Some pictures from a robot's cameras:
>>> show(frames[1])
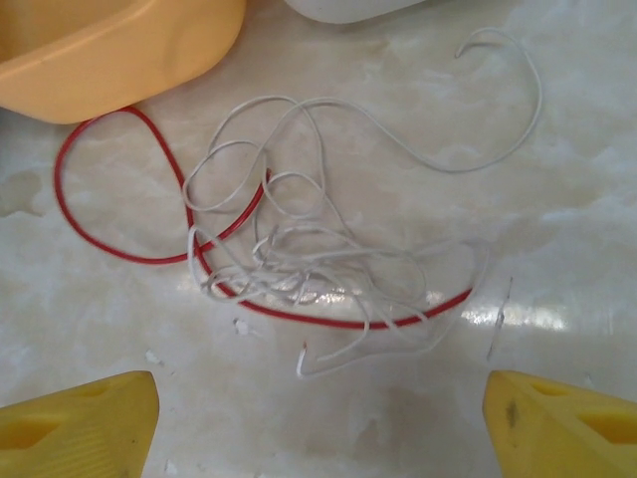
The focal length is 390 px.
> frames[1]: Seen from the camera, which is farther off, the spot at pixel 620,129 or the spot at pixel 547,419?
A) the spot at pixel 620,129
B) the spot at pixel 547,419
A) the spot at pixel 620,129
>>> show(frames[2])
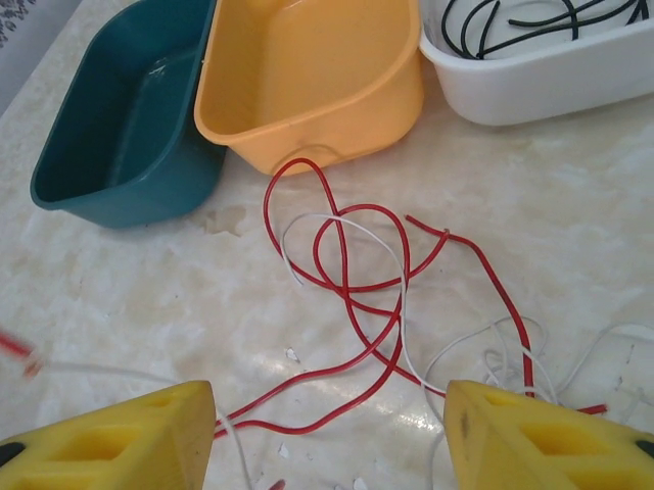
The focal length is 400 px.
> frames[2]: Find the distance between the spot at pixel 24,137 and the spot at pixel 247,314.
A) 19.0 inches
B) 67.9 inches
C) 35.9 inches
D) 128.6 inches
A) 19.0 inches
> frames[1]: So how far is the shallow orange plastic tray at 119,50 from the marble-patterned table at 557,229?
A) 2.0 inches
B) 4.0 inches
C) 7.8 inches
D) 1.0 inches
C) 7.8 inches
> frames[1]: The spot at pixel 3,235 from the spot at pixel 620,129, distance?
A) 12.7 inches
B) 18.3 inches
A) 12.7 inches
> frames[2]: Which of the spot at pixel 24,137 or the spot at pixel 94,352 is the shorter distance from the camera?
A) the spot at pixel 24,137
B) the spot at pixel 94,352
B) the spot at pixel 94,352
